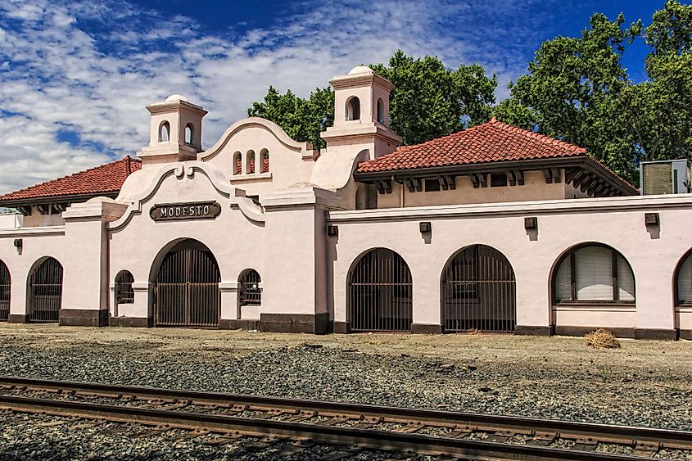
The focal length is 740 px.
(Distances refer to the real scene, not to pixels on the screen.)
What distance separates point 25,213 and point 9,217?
7.20 meters

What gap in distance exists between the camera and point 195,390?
40.1 feet

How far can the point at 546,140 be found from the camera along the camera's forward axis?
76.0ft

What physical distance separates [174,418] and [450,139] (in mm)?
17772

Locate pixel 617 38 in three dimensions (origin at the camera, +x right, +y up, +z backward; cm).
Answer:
(1542, 1095, -4197)

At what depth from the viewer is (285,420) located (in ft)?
32.0

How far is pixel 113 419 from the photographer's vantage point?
9.91 metres

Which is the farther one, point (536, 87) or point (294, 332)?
point (536, 87)

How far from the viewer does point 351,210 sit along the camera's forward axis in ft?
80.9

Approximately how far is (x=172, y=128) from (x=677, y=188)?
745 inches

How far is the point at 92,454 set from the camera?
840 cm

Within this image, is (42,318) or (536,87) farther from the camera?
(536,87)

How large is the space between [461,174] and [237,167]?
30.0 feet

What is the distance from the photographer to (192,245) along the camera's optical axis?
81.3ft

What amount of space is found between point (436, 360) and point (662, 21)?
34753 millimetres

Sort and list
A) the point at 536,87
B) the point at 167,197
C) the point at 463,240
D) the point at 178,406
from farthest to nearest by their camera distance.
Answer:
the point at 536,87
the point at 167,197
the point at 463,240
the point at 178,406

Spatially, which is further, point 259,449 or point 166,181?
point 166,181

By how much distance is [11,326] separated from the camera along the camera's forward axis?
1029 inches

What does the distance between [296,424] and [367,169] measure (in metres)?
16.3

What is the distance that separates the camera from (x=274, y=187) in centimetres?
2667

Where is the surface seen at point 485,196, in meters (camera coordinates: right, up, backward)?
(4.42, 1.09, -23.42)

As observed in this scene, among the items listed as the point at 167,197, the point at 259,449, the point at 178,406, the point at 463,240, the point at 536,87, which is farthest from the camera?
the point at 536,87

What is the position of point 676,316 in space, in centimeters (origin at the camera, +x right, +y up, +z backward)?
(825, -215, -1844)
